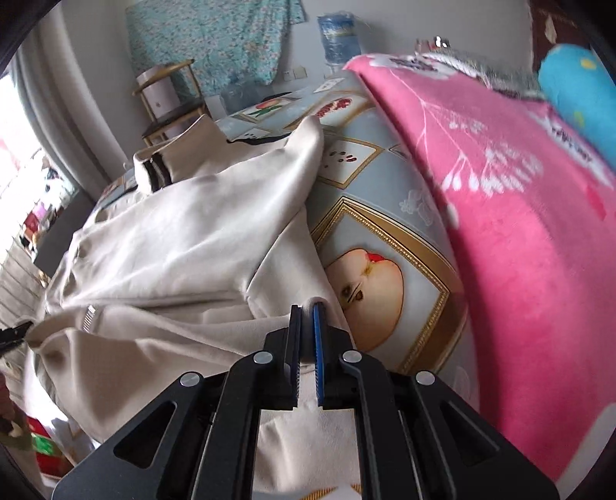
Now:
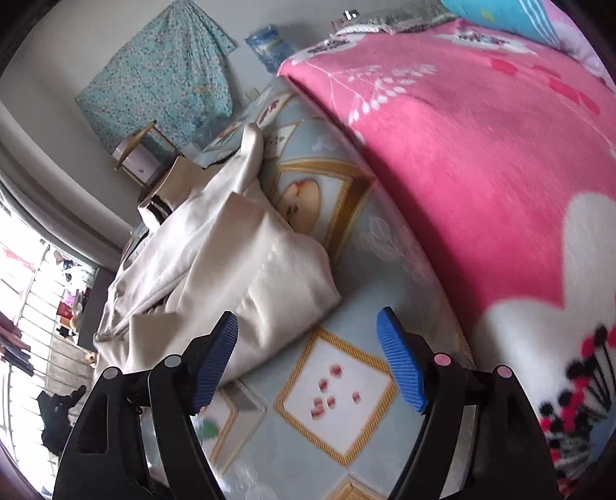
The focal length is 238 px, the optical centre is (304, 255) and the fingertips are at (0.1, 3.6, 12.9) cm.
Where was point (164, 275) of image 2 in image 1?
[137, 281]
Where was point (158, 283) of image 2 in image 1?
[126, 288]
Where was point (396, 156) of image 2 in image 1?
[493, 277]
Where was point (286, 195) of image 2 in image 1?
[347, 262]
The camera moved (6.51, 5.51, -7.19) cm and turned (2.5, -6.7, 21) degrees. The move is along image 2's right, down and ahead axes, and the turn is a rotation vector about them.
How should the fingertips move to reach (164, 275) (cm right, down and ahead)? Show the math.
Same point in image 1: (137, 281)
Lens distortion: too large to triangulate
Depth ≈ 26.0 cm
Right of the camera ≈ -17.6 cm
Down from the camera ≈ 2.6 cm
From the fingertips = (right, down, depth) − fingertips = (-17.6, 2.6, 26.0) − (0.1, 3.6, 12.9) = (-17.7, -1.0, 13.1) cm
Would the fingertips close on that exact spot? no
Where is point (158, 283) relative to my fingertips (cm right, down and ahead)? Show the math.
Same point in image 1: (126, 288)
Lens distortion: too large to triangulate
Depth ≈ 26.7 cm
Right of the camera ≈ -19.2 cm
Down from the camera ≈ 3.7 cm
From the fingertips = (right, down, depth) − fingertips = (-19.2, 3.7, 26.7) − (0.1, 3.6, 12.9) = (-19.3, 0.1, 13.8) cm
Would the fingertips close on that exact spot? no
